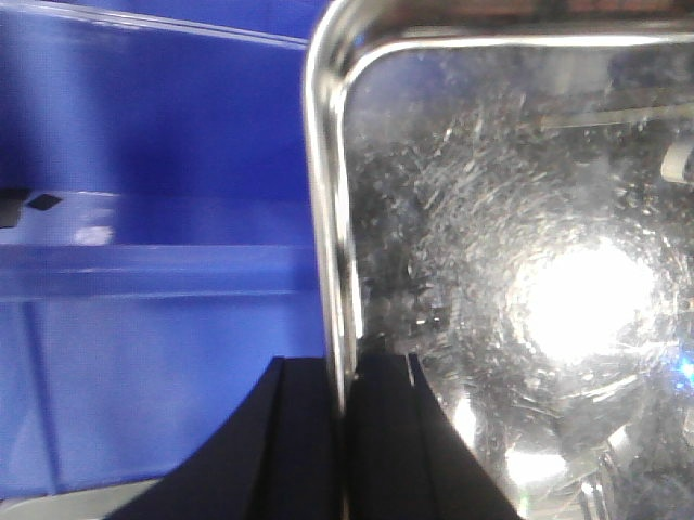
what is distance of pixel (279,440) to the camera
In centimeters, please.
8.5 centimeters
I'd like the distance from the camera to the silver tray @ (487,194). In centimeters, please.
15.3 centimeters
How far off is pixel (444,222) from whoever took this picture in centimeters?
15.2 centimeters
